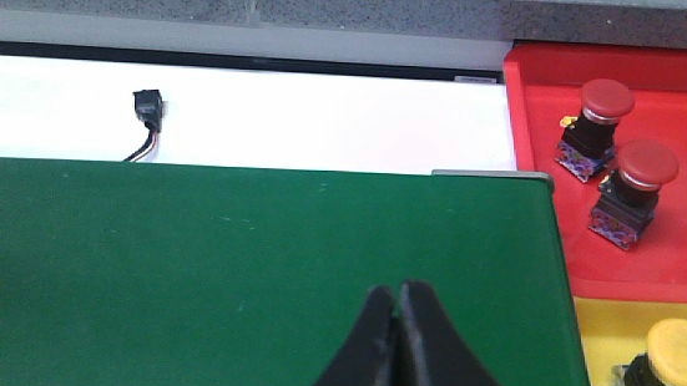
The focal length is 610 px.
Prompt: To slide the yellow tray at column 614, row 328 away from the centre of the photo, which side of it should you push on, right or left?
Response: left

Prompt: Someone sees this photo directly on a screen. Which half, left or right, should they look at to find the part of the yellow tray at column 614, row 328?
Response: right

